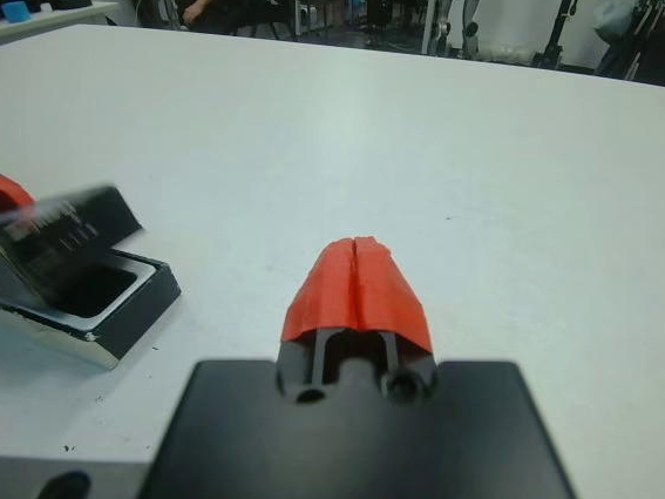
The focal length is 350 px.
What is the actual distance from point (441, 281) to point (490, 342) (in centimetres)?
4.4

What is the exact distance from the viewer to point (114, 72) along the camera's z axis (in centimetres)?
53.3

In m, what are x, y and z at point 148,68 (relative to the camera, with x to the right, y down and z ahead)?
(-0.268, -0.262, 0.547)

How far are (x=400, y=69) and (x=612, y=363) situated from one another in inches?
20.59

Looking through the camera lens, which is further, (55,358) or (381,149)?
(381,149)

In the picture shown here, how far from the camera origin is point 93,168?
30.5cm

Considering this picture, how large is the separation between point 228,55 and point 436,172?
479 millimetres

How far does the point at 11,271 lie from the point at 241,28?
10.210 feet

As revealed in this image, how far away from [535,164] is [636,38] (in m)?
2.75

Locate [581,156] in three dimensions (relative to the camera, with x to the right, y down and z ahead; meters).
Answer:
(0.232, -0.086, 0.322)

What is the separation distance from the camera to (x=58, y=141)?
13.78 inches

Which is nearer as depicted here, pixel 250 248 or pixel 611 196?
pixel 250 248

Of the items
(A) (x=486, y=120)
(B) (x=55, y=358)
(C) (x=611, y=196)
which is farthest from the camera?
(A) (x=486, y=120)

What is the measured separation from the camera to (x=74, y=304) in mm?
158

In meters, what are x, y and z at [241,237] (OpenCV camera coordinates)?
(-0.058, -0.007, 0.227)

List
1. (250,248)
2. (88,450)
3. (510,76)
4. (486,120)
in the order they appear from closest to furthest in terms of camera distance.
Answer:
(88,450)
(250,248)
(486,120)
(510,76)

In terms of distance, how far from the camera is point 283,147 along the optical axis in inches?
13.25

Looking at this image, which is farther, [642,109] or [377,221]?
[642,109]

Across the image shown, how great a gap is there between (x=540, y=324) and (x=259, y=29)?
3.32 m

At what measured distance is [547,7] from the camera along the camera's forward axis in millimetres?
2714

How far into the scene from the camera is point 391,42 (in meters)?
3.47

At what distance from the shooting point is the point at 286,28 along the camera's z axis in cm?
300.0

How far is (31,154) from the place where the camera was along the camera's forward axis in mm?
328
